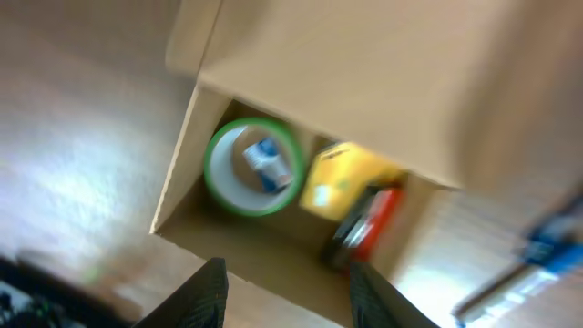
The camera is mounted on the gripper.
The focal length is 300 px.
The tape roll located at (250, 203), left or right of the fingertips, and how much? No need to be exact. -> 39mm to the left
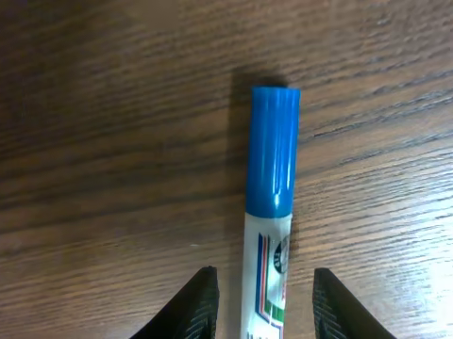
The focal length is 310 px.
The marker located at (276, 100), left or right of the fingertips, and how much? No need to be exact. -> 3mm to the right
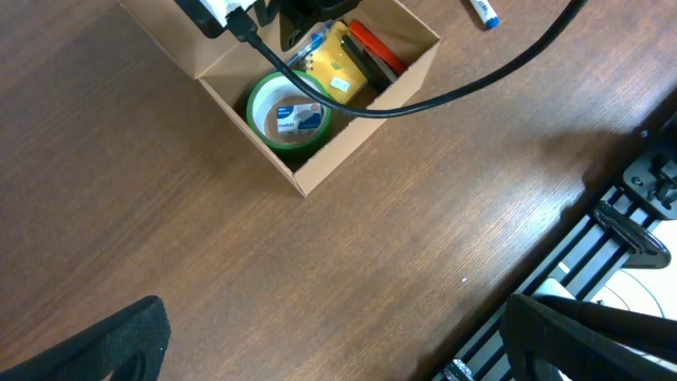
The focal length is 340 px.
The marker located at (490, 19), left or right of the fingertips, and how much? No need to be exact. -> 184mm to the right
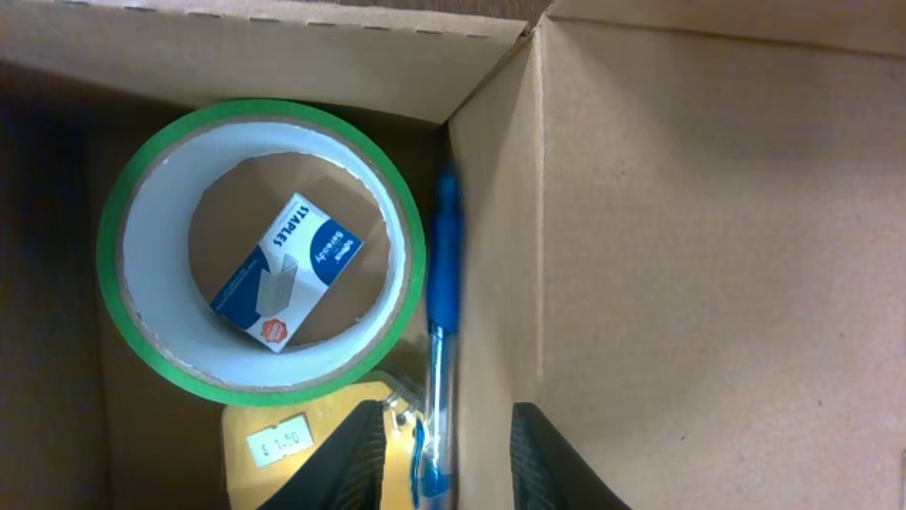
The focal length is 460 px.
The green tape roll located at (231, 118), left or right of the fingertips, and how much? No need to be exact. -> 61mm to the left
